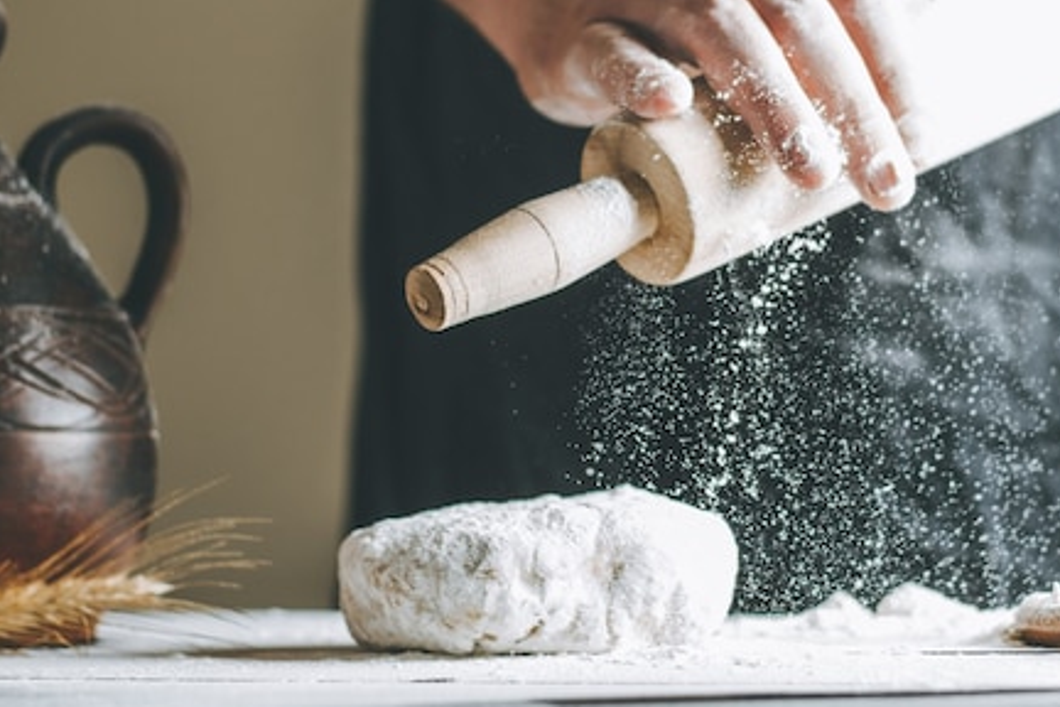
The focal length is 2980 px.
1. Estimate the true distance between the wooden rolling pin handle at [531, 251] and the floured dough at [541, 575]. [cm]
Estimated: 11.5 centimeters.
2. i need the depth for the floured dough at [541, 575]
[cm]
Maybe 104.5 centimeters.
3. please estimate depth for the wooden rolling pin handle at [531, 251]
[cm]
It's roughly 102.9 centimeters from the lens.
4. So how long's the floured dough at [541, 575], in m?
Probably 0.138 meters.
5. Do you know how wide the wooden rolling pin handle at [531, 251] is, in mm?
I'd put it at 31 millimeters.
